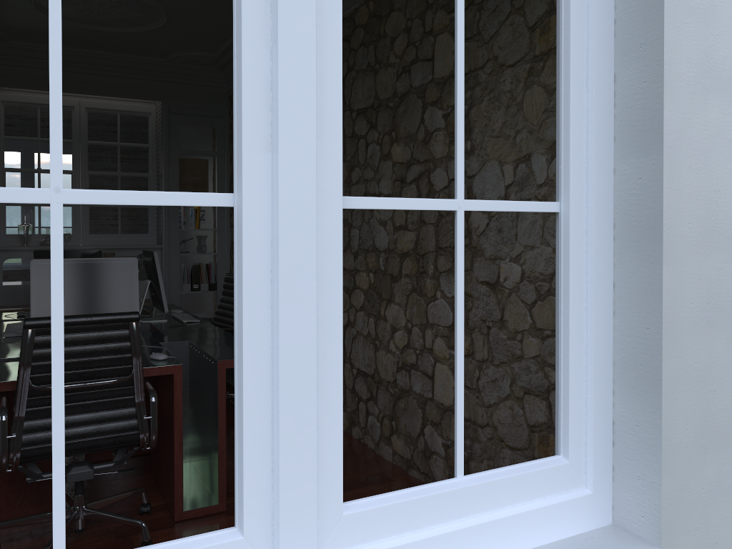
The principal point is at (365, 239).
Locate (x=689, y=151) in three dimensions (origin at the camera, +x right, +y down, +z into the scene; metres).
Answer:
(0.90, -0.24, 1.76)

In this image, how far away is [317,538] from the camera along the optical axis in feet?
3.62

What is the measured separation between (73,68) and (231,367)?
13.8 ft

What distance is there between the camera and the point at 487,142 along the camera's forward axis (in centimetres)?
289

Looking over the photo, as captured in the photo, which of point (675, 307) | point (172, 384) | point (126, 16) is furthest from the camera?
point (126, 16)

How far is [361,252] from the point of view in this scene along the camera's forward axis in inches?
158

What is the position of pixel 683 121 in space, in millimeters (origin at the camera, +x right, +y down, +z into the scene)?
(874, -325, 1745)

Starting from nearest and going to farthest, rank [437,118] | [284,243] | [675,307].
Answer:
[284,243], [675,307], [437,118]

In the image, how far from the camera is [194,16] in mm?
4874

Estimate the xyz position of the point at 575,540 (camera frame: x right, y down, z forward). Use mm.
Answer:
(452, 649, 1362)

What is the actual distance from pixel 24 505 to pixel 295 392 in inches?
103

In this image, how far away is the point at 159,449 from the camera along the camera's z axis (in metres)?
3.27

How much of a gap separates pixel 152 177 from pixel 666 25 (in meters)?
5.84

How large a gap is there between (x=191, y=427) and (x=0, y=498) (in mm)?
949

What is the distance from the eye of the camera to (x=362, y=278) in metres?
4.00

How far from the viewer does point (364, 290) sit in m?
4.01

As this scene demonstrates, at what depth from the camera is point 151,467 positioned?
138 inches

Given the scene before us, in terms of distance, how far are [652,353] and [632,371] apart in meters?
0.07

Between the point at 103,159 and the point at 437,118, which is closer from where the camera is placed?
the point at 437,118

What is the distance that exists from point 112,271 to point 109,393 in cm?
74

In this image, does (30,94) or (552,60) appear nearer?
(552,60)

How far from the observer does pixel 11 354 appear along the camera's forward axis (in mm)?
3175
